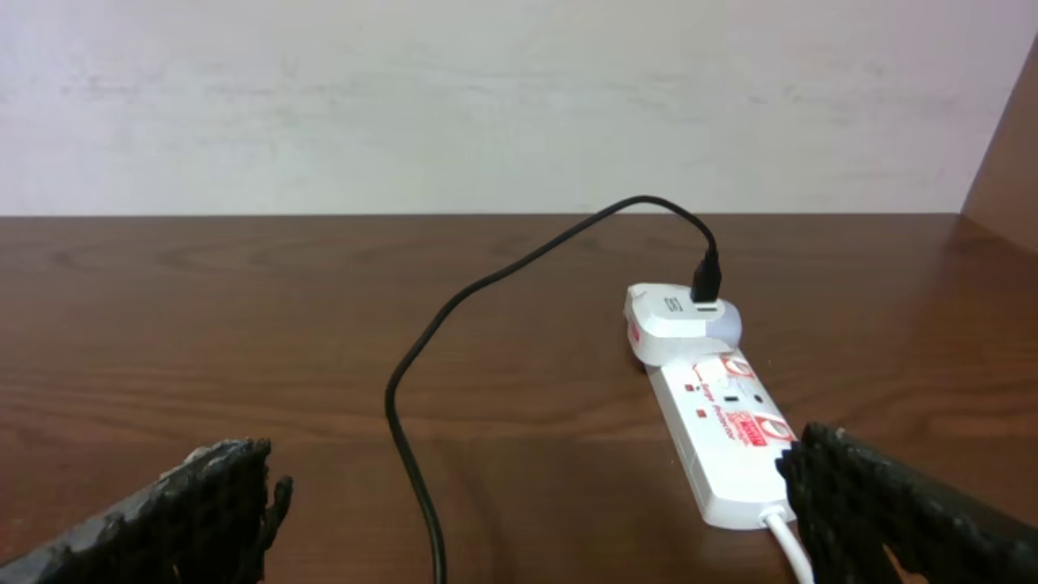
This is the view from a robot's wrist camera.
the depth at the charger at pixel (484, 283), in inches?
18.9 inches
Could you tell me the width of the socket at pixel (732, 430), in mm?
65 millimeters
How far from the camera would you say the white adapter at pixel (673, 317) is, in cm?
33.7 centimeters
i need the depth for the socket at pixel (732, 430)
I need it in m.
0.295 meters
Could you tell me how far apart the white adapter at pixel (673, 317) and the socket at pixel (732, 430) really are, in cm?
7.8 centimeters
